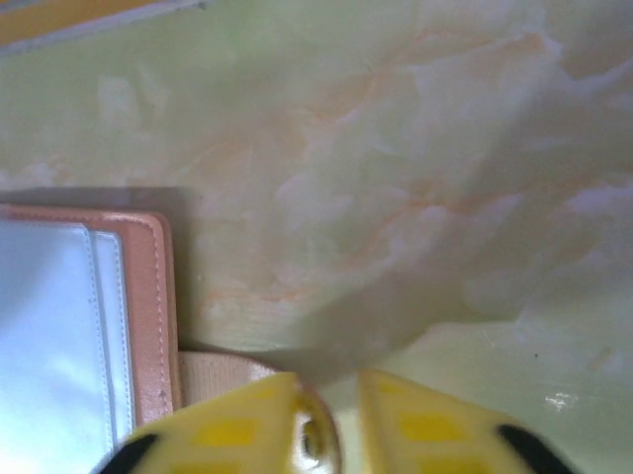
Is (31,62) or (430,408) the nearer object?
(430,408)

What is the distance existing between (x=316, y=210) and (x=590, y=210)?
0.060m

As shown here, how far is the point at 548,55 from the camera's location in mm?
78

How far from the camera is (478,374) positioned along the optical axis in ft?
0.304

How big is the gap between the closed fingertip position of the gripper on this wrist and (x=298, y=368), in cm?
1.5

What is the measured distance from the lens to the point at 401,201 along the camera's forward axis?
9.1cm

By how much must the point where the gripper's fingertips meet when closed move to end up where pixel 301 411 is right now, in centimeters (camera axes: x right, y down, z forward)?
(-0.7, 1.0, 0.9)

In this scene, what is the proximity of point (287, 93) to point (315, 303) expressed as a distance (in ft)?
0.177

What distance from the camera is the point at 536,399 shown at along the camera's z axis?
0.294 feet

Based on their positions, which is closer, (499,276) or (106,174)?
(499,276)

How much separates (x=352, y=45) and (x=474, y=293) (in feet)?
0.211

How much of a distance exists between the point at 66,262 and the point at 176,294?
3.3 cm

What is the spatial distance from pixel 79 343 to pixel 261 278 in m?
0.062

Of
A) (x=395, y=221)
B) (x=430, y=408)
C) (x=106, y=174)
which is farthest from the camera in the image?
(x=106, y=174)

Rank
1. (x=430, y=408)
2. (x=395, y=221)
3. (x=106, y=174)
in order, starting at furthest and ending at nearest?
(x=106, y=174) → (x=395, y=221) → (x=430, y=408)

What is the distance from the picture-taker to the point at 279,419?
0.068m

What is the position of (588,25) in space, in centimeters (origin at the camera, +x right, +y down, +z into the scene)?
(5.3, -4.2, 7.5)

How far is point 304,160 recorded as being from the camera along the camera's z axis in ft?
0.316

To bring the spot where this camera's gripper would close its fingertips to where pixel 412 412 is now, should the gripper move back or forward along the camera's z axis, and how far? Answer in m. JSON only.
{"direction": "back", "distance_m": 0.022}

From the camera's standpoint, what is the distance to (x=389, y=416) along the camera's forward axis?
6.8cm

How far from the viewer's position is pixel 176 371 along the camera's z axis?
0.375ft

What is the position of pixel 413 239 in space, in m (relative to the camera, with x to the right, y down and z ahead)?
(0.023, 0.000, 0.092)

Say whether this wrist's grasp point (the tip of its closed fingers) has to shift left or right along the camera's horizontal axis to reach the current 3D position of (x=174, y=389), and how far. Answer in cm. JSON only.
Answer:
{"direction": "left", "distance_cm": 4.5}

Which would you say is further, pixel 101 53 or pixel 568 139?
pixel 101 53

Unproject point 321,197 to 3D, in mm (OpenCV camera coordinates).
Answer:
(1, -10, 96)

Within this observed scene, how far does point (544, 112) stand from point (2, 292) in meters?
0.158

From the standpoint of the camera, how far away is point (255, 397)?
77 millimetres
